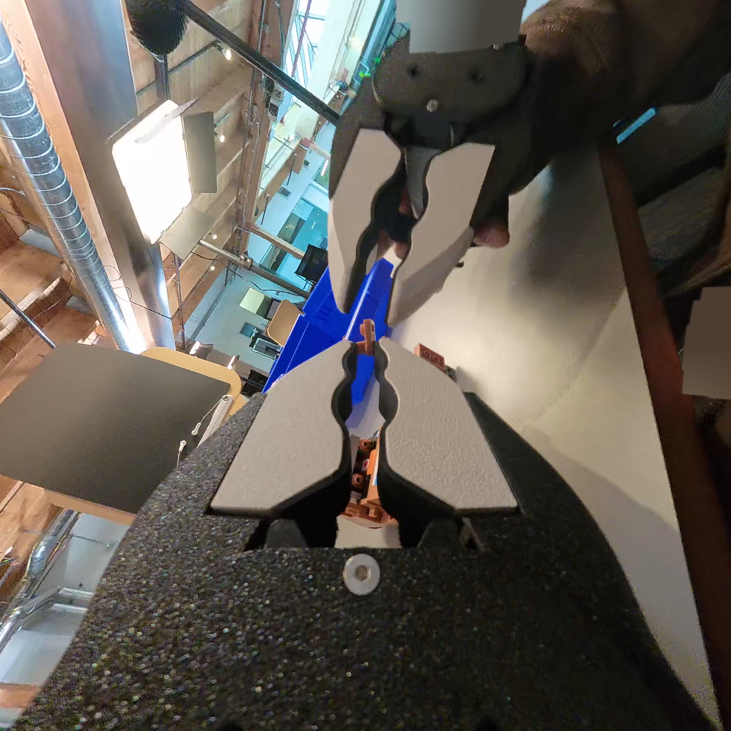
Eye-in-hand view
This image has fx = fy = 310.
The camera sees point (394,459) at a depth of 7 cm.
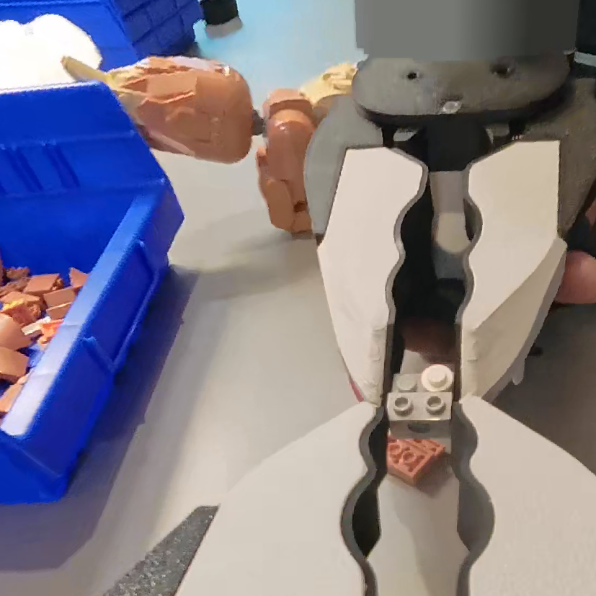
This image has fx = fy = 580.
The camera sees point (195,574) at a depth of 8 cm.
